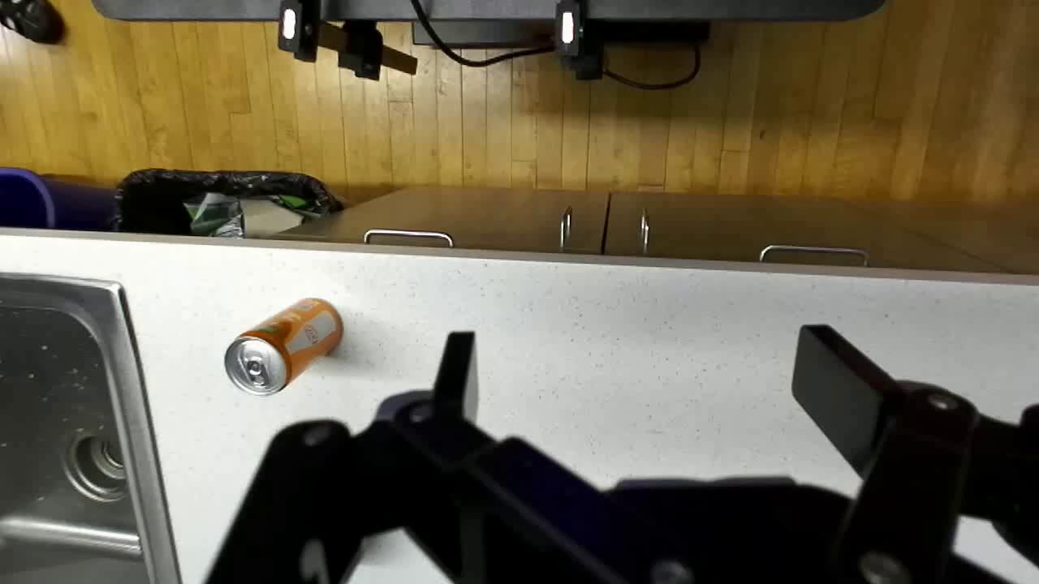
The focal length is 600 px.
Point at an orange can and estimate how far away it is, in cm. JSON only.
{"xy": [272, 351], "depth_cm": 48.0}
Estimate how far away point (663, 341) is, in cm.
53.2
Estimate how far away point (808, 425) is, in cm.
53.6
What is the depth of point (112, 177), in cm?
150.1
